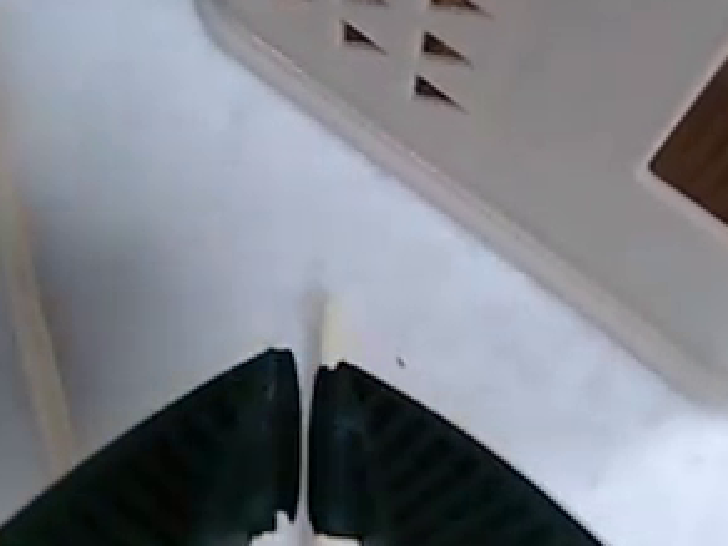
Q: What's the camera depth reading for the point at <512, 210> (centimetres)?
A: 20.2 cm
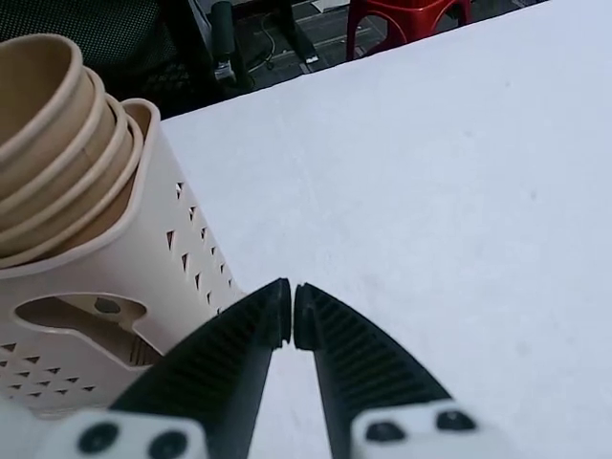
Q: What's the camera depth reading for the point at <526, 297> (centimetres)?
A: 26.5 cm
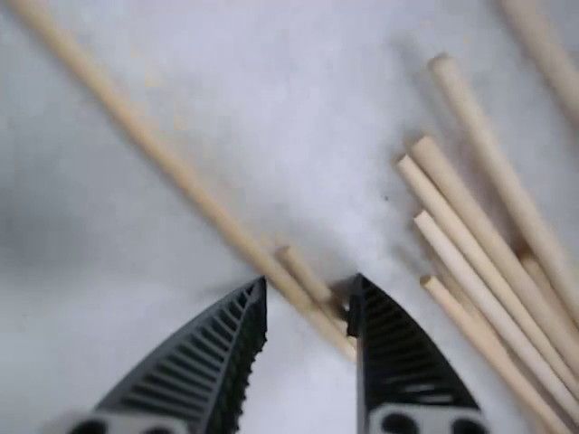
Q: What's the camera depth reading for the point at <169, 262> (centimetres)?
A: 11.8 cm
